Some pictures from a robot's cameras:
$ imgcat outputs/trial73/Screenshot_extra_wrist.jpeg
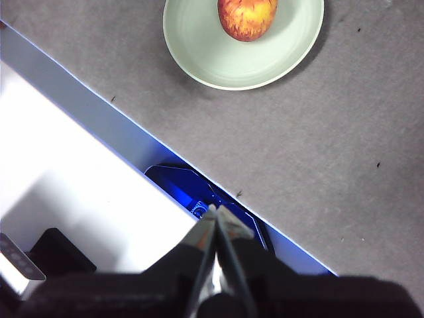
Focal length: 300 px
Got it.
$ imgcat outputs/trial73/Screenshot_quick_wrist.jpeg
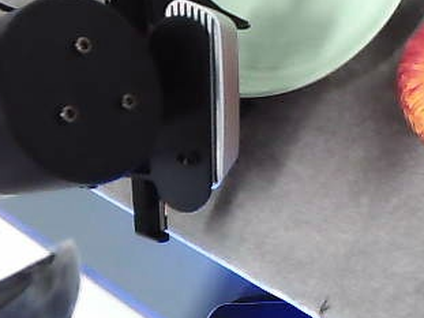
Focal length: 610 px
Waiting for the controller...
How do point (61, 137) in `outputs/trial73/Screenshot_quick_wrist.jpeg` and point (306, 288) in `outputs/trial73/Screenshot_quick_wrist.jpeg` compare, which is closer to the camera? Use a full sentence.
Between point (61, 137) in `outputs/trial73/Screenshot_quick_wrist.jpeg` and point (306, 288) in `outputs/trial73/Screenshot_quick_wrist.jpeg`, the one that comes first in depth is point (61, 137) in `outputs/trial73/Screenshot_quick_wrist.jpeg`.
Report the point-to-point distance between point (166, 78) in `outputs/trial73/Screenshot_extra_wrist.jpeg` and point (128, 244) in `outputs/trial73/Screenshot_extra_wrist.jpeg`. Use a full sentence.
The direct distance between point (166, 78) in `outputs/trial73/Screenshot_extra_wrist.jpeg` and point (128, 244) in `outputs/trial73/Screenshot_extra_wrist.jpeg` works out to 22.5 centimetres.
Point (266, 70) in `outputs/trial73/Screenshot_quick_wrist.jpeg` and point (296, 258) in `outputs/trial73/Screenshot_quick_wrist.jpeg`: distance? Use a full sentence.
The distance separating point (266, 70) in `outputs/trial73/Screenshot_quick_wrist.jpeg` and point (296, 258) in `outputs/trial73/Screenshot_quick_wrist.jpeg` is roughly 12.7 centimetres.
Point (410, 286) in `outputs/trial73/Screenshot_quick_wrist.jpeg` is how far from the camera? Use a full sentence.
The estimated depth of point (410, 286) in `outputs/trial73/Screenshot_quick_wrist.jpeg` from the camera is 32.1 centimetres.
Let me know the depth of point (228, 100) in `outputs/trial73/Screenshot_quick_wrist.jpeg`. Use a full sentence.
In camera coordinates, point (228, 100) in `outputs/trial73/Screenshot_quick_wrist.jpeg` has a depth of 24.5 centimetres.
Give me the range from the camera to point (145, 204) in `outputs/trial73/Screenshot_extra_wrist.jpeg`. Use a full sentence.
The distance from the camera to point (145, 204) in `outputs/trial73/Screenshot_extra_wrist.jpeg` is 38.5 centimetres.
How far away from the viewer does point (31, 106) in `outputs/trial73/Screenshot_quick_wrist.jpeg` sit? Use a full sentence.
The distance from the camera to point (31, 106) in `outputs/trial73/Screenshot_quick_wrist.jpeg` comes out to 19.4 centimetres.
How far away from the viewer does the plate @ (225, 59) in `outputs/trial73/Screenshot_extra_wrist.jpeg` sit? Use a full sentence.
Looking through the camera, the plate @ (225, 59) in `outputs/trial73/Screenshot_extra_wrist.jpeg` is about 39.3 centimetres away.
